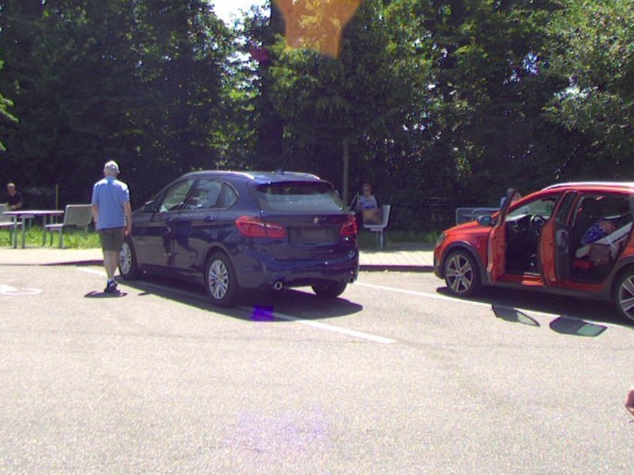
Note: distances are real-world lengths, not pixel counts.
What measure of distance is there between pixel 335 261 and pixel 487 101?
1697cm

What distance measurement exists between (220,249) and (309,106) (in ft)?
31.4

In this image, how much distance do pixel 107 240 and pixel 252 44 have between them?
1644 centimetres

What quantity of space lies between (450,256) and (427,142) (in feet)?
47.8

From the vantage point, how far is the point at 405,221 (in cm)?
2542

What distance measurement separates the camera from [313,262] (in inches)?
358

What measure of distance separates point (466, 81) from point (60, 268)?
1689 cm

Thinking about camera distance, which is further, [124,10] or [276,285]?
[124,10]

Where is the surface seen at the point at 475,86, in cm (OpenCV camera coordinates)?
(530, -488, 2668)

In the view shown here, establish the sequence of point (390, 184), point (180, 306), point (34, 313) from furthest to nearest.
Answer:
point (390, 184)
point (180, 306)
point (34, 313)

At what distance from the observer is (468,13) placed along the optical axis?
30852mm

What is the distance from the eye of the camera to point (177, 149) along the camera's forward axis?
90.8ft

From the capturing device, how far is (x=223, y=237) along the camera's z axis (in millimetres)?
9087

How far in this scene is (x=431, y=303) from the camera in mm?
9710

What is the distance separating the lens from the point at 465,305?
31.3ft

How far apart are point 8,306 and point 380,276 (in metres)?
5.60

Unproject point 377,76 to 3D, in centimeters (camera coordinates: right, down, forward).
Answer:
(136, -346, 1760)

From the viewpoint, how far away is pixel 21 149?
26374 mm

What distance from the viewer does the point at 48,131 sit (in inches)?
1036

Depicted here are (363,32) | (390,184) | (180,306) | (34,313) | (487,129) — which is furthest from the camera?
(390,184)

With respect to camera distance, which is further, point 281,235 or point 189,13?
point 189,13

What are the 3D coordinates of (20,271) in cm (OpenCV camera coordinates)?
(-464, 52, 1213)

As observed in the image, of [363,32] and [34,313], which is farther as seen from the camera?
[363,32]
